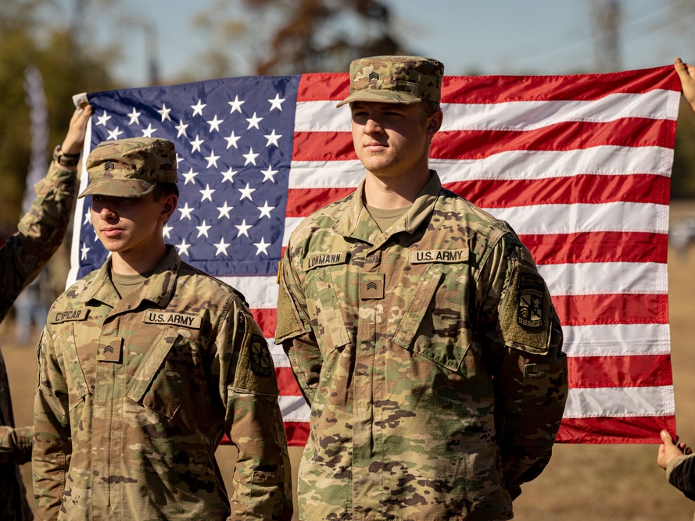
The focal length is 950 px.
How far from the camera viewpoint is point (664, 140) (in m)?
5.15

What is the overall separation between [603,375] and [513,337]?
1888 mm

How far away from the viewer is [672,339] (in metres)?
16.4

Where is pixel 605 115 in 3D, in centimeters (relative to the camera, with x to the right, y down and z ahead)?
(143, -80, 523)

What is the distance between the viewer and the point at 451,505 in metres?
3.24

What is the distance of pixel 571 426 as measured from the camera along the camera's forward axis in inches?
195

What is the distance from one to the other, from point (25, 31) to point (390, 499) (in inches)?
1225

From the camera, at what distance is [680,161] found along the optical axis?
58.6m

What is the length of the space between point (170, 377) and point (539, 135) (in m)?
2.73

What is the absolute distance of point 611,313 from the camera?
199 inches

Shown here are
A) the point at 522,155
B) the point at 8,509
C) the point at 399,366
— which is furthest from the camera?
the point at 522,155

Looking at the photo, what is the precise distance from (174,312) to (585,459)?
6511mm

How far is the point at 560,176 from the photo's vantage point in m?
5.23

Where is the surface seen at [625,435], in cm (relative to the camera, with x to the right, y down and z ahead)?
(146, 92, 495)

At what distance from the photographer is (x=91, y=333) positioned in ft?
11.8

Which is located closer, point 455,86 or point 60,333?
point 60,333

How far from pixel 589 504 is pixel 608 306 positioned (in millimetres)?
3138

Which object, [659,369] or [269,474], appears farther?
[659,369]

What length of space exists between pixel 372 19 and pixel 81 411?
31.4 meters

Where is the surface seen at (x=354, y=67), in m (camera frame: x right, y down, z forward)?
(0.03, -0.74, 3.62)

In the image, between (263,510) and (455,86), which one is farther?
(455,86)

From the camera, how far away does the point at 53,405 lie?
3.70m

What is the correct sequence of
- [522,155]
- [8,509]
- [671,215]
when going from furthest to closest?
[671,215], [522,155], [8,509]
